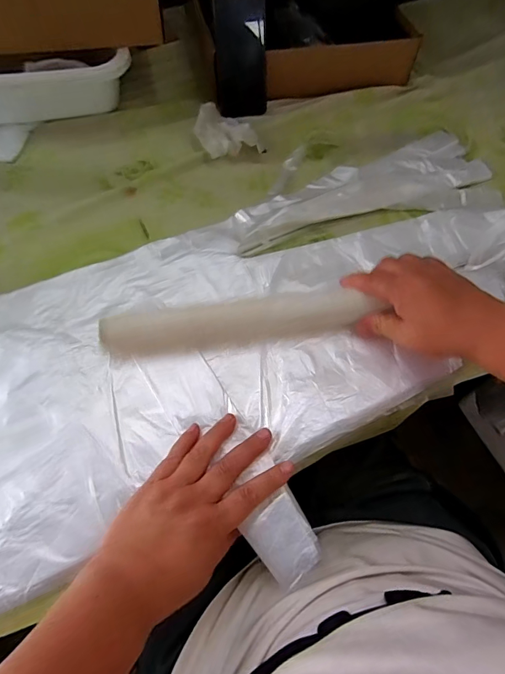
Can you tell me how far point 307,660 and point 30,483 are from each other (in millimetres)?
272

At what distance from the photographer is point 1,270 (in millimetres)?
468

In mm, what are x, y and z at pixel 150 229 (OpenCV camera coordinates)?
(-138, -147, 519)

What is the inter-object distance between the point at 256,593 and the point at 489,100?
32.46 inches

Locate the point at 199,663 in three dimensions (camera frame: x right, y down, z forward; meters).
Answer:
(-0.048, 0.298, 0.350)

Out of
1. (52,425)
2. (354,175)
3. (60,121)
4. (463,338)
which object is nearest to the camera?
(463,338)

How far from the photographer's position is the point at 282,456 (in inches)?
14.44

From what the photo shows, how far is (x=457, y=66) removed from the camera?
766mm

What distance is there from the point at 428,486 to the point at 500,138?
0.571m

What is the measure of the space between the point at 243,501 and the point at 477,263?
1.361 ft

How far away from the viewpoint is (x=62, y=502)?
34.4 centimetres

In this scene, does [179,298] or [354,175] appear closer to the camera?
[179,298]

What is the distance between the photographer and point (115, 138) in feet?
1.966

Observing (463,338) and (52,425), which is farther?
(52,425)

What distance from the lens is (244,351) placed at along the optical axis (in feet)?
1.374

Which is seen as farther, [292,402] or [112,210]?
[112,210]

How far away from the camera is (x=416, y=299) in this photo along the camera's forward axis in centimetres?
36.0

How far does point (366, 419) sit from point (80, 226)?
43.7 cm

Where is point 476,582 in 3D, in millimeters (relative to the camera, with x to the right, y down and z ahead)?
(201, 220, 339)

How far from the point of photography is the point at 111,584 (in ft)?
0.886

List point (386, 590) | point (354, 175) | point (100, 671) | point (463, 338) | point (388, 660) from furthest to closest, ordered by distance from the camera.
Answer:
point (354, 175), point (463, 338), point (386, 590), point (100, 671), point (388, 660)

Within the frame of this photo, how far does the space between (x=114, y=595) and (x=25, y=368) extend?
0.245 meters

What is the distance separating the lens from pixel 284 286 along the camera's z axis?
45.2 centimetres
